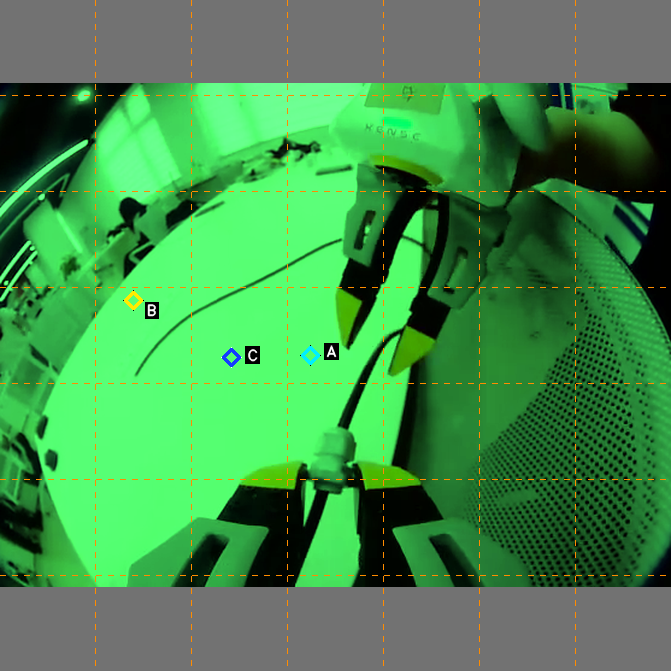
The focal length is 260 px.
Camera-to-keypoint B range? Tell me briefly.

Somewhere near 63.6 centimeters.

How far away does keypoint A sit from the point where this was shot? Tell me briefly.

It's about 34.7 centimeters away.

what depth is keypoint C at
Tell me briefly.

Its depth is about 37.7 centimeters.

